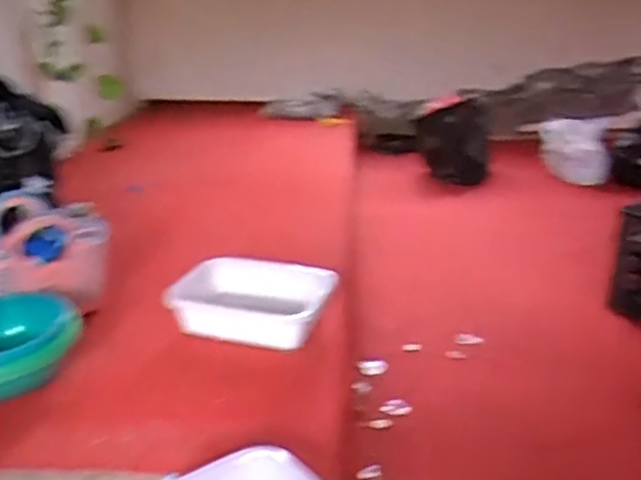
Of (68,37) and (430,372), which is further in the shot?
(68,37)

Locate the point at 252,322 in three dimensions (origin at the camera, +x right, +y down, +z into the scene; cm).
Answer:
(-12.2, 15.0, 117.4)

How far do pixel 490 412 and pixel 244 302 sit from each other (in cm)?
57.7

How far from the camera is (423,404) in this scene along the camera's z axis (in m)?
1.337

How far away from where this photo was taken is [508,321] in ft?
6.117

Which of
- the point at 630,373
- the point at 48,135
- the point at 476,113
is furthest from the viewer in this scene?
the point at 476,113

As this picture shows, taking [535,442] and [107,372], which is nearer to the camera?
[107,372]

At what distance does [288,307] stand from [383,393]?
0.275 meters

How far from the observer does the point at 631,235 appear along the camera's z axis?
1.626 m

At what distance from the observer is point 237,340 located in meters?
1.206

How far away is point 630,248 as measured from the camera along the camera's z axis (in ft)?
5.390

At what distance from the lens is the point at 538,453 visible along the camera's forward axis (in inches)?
53.14

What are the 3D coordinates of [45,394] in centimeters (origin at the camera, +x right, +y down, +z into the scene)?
(-43.4, 24.5, 102.6)

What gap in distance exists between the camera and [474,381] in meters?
1.439

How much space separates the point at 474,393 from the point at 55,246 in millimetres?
906

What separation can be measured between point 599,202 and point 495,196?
1.209 feet

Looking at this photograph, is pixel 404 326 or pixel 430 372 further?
pixel 404 326

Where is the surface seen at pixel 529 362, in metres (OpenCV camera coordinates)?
(0.520, 0.305, 1.612)

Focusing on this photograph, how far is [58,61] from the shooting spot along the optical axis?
2527mm

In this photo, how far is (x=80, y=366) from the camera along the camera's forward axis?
43.17 inches

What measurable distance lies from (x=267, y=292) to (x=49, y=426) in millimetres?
495

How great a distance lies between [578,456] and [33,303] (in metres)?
1.112

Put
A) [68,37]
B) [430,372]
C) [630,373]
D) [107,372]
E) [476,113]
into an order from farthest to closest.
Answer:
[476,113], [68,37], [630,373], [430,372], [107,372]
